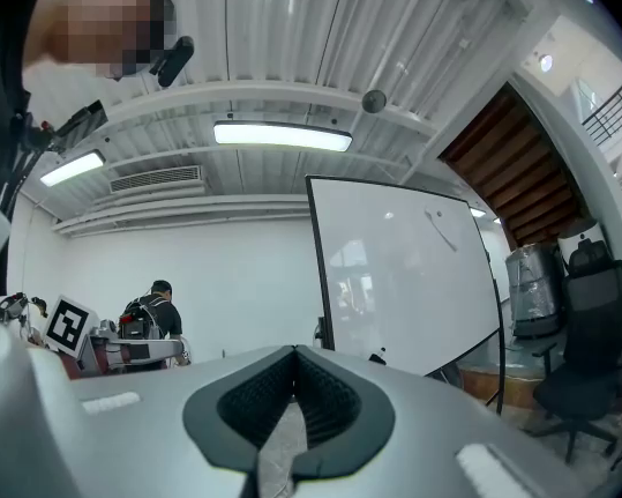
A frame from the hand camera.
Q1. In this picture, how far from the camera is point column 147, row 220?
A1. It's 209.2 centimeters away.

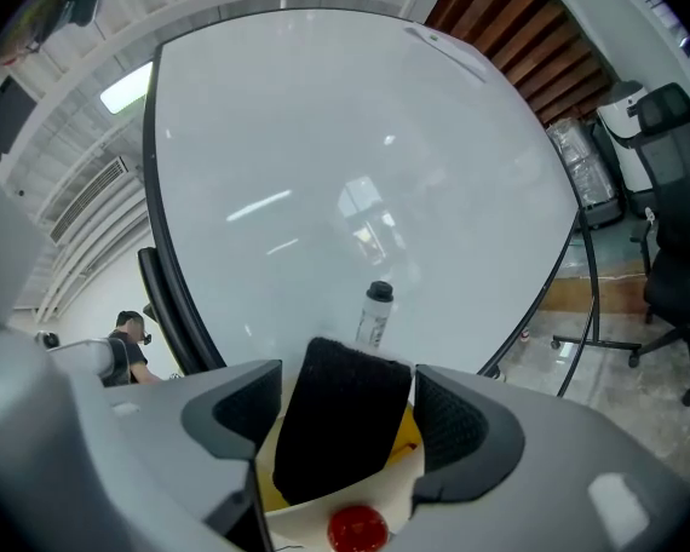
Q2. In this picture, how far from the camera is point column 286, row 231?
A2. It's 15.9 centimeters away.

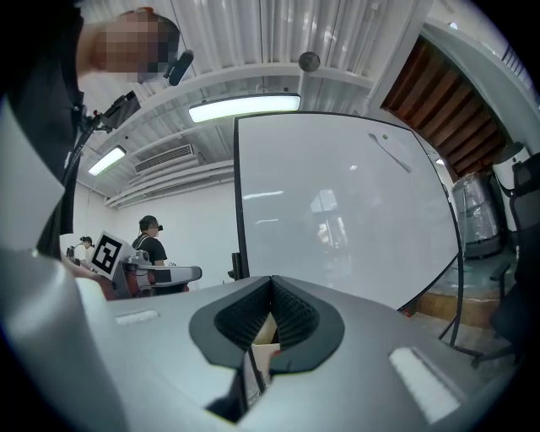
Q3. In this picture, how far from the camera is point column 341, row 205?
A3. It's 37.3 centimeters away.

